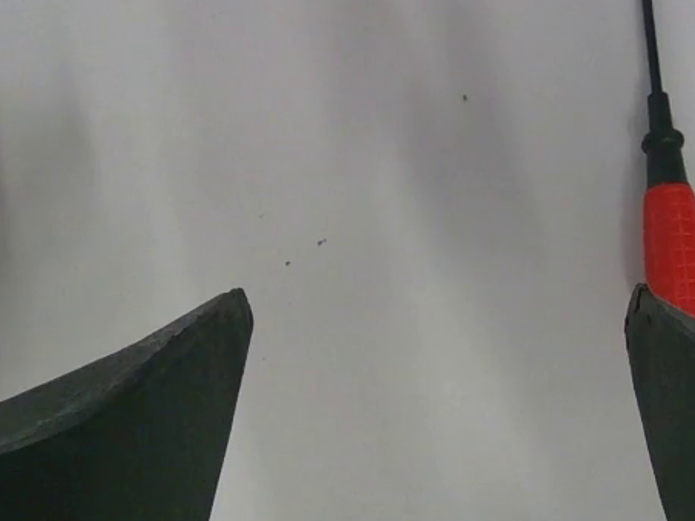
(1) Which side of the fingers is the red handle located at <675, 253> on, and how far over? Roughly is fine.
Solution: 8 cm to the right, roughly.
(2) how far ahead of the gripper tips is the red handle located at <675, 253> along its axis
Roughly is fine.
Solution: About 6 cm along the axis.
